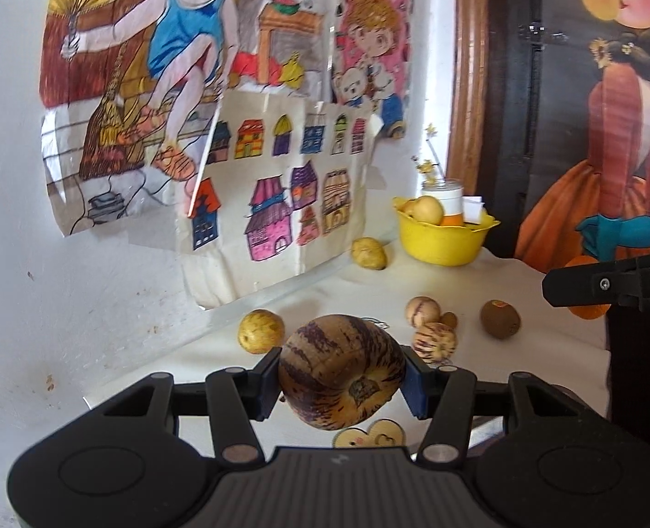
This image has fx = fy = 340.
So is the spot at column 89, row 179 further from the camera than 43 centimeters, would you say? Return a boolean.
False
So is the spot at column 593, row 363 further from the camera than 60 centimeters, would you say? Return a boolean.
False
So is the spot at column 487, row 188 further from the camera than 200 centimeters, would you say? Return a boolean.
False
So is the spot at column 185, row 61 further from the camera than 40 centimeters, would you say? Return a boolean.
False
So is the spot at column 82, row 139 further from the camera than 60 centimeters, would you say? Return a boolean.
False
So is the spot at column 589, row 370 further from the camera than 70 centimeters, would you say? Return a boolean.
False
